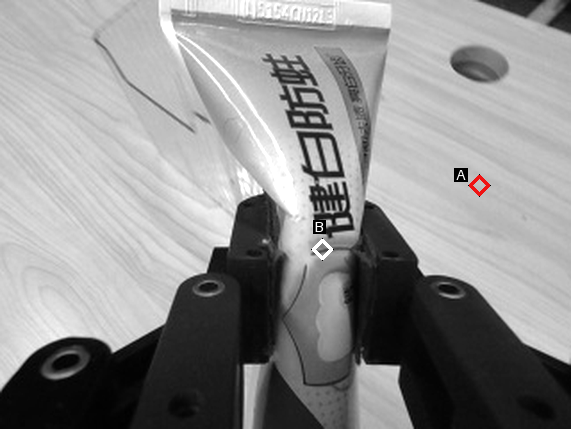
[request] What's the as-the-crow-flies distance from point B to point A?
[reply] ~0.244 meters
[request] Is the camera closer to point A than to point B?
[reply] No
